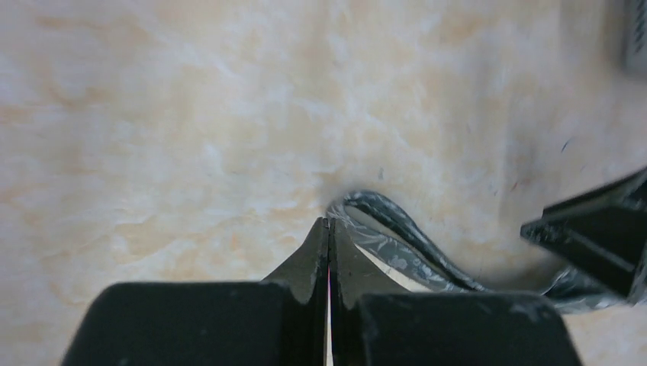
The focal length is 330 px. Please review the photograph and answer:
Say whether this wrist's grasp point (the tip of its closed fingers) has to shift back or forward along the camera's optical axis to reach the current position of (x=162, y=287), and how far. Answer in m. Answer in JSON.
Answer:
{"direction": "back", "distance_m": 0.114}

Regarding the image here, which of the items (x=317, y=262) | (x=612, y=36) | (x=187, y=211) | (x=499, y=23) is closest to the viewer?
(x=317, y=262)

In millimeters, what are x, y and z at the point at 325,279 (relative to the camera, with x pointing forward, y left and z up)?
(94, 1, -27)

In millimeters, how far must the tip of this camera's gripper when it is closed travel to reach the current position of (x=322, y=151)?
126

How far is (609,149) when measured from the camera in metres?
0.316

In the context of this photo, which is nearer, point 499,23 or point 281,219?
point 281,219

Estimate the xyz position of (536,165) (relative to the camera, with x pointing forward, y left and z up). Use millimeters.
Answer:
(301, -191, 16)

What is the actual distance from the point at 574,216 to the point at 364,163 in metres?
0.151

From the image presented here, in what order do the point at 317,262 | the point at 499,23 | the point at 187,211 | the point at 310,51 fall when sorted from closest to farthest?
the point at 317,262 → the point at 187,211 → the point at 310,51 → the point at 499,23

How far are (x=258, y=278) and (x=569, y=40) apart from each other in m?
0.361

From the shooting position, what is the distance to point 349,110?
0.272m

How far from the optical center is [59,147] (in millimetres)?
234

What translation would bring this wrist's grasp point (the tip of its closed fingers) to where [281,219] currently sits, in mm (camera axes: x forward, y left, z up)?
(110, 37, -10)

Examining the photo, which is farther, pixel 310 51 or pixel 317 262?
pixel 310 51

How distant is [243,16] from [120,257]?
0.206 m

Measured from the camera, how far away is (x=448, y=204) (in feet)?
0.932

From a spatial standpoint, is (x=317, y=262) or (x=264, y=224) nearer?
(x=317, y=262)

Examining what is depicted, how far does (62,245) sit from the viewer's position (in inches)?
9.12

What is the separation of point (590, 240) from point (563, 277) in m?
0.100

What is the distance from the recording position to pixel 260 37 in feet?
0.860

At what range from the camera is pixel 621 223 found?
0.643ft

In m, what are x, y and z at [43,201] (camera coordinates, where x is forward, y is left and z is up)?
(0.231, 0.202, -0.013)

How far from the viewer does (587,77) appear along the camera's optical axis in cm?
31.5

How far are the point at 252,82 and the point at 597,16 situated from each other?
340 millimetres

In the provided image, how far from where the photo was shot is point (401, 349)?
0.032 m

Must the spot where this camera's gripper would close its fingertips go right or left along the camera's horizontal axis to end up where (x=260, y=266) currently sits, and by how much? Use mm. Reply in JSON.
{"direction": "left", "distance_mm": 53}

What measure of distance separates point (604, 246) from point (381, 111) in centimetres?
17.9
